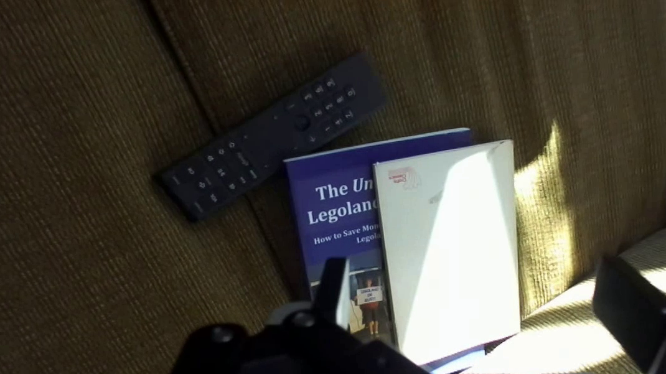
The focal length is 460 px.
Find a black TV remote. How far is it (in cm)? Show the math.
Pixel: (317, 112)
Edges: (174, 200), (376, 77)
Apparent size = sqrt((376 - 174)^2 + (200 - 77)^2) = 237 px
Actual size: about 17.4 cm
Depth = focal length * actual size / apparent size = 460 * 17.4 / 237 = 33.8 cm
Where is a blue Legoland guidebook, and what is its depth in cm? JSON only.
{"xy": [331, 178], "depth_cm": 35.0}
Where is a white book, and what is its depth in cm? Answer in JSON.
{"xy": [444, 190], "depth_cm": 38.0}
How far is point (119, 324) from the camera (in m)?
0.348
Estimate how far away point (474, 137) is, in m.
0.390
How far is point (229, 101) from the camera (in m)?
0.337
